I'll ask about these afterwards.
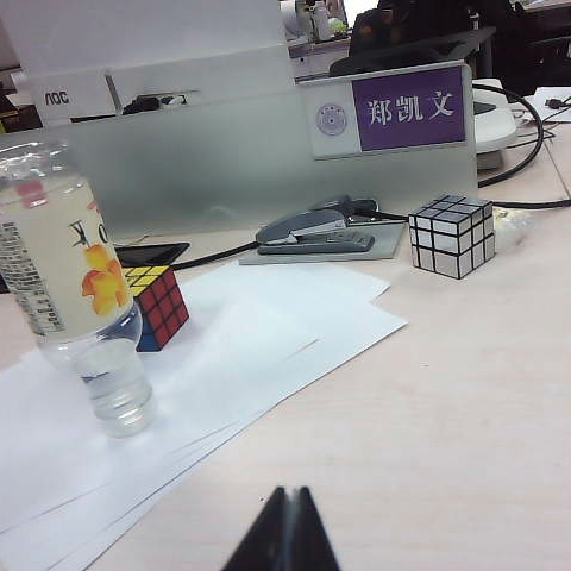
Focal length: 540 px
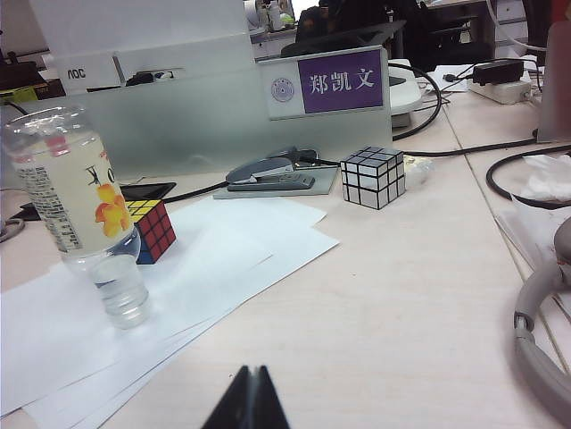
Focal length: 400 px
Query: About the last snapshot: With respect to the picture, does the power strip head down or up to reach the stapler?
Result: down
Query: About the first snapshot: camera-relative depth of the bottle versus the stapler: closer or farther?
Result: closer
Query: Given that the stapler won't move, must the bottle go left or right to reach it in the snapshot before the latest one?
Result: right
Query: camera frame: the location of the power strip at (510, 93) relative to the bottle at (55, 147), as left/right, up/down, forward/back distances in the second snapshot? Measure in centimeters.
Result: right by 58, up by 18, forward by 47
